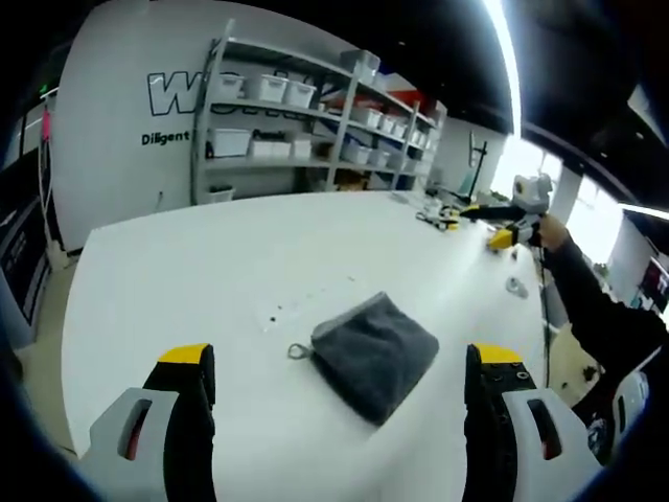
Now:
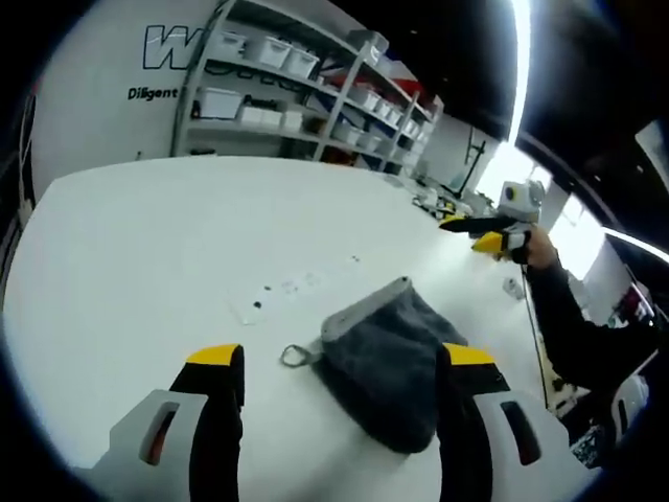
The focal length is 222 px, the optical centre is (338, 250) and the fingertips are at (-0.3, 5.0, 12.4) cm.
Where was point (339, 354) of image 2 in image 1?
[322, 346]
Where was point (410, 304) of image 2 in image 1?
[383, 312]
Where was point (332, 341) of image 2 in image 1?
[317, 341]
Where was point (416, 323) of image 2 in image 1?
[384, 326]
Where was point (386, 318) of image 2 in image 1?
[358, 323]
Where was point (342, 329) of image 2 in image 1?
[325, 331]
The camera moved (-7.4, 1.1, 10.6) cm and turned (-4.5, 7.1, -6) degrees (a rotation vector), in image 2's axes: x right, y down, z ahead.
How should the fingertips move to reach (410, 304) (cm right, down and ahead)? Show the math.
In image 1: (383, 312)
Lens distortion: small
With the camera's turn undone = (383, 312) rotated by (4.5, -7.1, 6) degrees = (349, 296)
Shift in x = 349 − 410 = -61 px
Pixels from centre = 349 − 338 = 11 px
Depth = (focal length × move right − pixels from centre × move ahead) / shift = (222 × (-7.4) − 11 × 10.6) / (-61) = (-1642.8 − 116.6) / (-61) = -1759.4 / (-61) = 28.8 cm
Right of the camera ≈ 9.9 cm
Down from the camera ≈ 7.6 cm
From the fingertips = (right, down, depth) − fingertips = (9.9, 7.6, 28.8) − (-0.3, 5.0, 12.4) = (10.2, 2.6, 16.4) cm
Between the fingers? no
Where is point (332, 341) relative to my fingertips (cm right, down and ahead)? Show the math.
In image 1: (317, 341)
Lens distortion: small
With the camera's turn undone = (317, 341) rotated by (4.5, -7.1, 6) degrees = (281, 319)
Shift in x = 281 − 332 = -51 px
Pixels from centre = 281 − 338 = -57 px
Depth = (focal length × move right − pixels from centre × move ahead) / shift = (222 × (-7.4) − (-57) × 10.6) / (-51) = (-1642.8 − (-604.2)) / (-51) = -1038.6 / (-51) = 20.4 cm
Right of the camera ≈ -0.6 cm
Down from the camera ≈ 8.9 cm
From the fingertips = (right, down, depth) − fingertips = (-0.6, 8.9, 20.4) − (-0.3, 5.0, 12.4) = (-0.3, 3.9, 8.0) cm
Between the fingers? no
